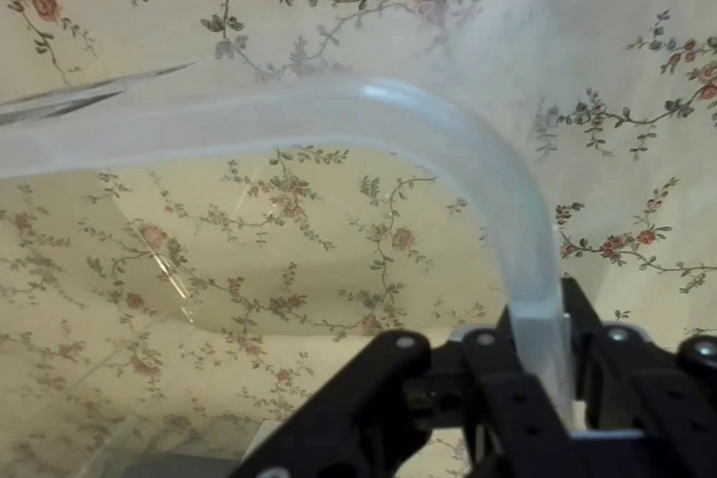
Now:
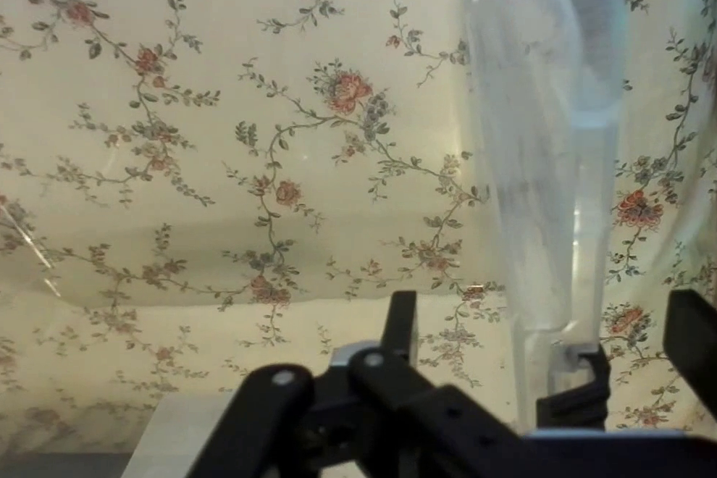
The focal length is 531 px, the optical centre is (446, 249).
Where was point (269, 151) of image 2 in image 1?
[389, 201]
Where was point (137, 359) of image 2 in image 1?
[261, 378]
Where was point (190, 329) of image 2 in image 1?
[307, 354]
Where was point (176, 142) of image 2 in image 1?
[306, 194]
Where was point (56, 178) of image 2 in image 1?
[207, 221]
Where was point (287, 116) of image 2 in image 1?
[408, 171]
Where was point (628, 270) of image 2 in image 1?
out of view
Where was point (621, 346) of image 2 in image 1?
out of view
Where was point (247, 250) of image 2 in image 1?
[361, 289]
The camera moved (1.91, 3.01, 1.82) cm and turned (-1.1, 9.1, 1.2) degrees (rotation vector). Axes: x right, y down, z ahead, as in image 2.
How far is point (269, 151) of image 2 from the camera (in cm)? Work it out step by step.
In image 1: (389, 201)
Lens distortion: small
Corrected for the turn = (389, 201) rotated by (1.1, -9.1, -1.2) degrees = (300, 191)
Shift in y = 191 − 151 = 40 px
Pixels from centre = 191 − 249 = -58 px
Depth = (focal length × move down − pixels from centre × move ahead) ÷ shift = (531 × 3.01 − (-58) × 1.82) ÷ 40 = (1598.31 − (-105.56)) ÷ 40 = 1703.87 ÷ 40 = 42.6 cm
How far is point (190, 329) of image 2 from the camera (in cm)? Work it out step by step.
In image 1: (307, 354)
Lens distortion: small
Corrected for the turn = (307, 354) rotated by (1.1, -9.1, -1.2) degrees = (215, 353)
Shift in x = 215 − 190 = 25 px
Pixels from centre = 215 − 446 = -231 px
Depth = (focal length × move right − pixels from centre × move ahead) ÷ shift = (531 × 1.91 − (-231) × 1.82) ÷ 25 = (1014.21 − (-420.42)) ÷ 25 = 1434.63 ÷ 25 = 57.4 cm
